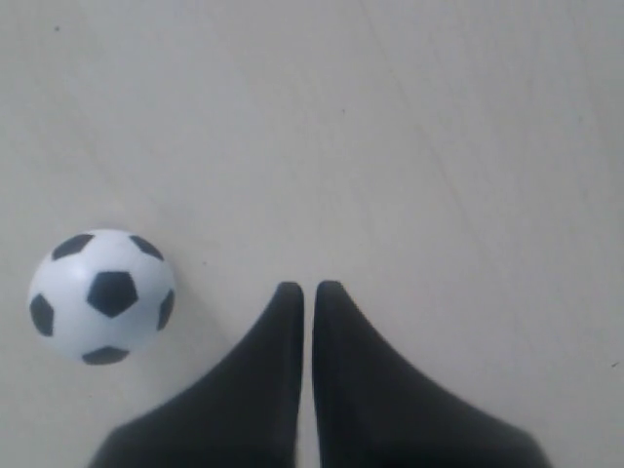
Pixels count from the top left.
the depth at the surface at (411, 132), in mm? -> 130 millimeters
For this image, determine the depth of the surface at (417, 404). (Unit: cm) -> 6.5 centimeters
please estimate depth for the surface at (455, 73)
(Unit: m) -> 0.124 meters
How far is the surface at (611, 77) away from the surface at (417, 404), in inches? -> 4.2 inches
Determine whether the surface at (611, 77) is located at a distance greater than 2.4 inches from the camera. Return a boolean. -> true
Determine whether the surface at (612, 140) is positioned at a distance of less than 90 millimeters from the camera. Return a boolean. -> false
